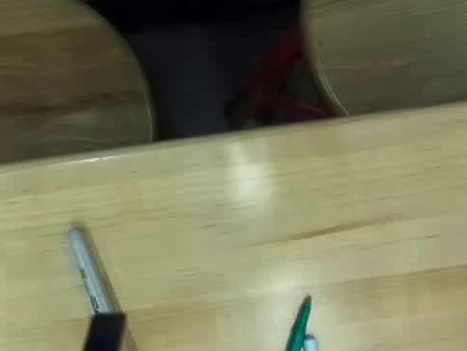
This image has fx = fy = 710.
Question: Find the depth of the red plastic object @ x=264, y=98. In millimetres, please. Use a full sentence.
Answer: The range from the camera to the red plastic object @ x=264, y=98 is 1124 mm.

